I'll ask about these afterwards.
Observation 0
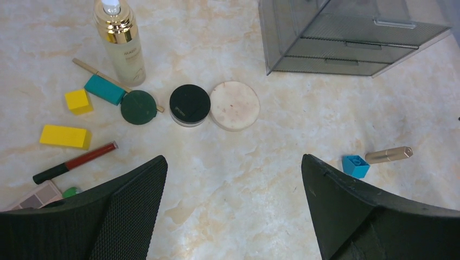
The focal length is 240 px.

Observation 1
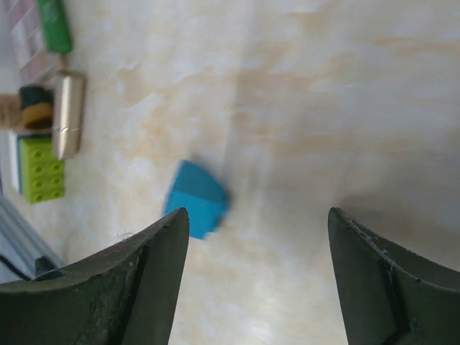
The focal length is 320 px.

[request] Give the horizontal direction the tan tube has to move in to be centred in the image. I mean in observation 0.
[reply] Left
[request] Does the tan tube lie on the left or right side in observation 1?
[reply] Left
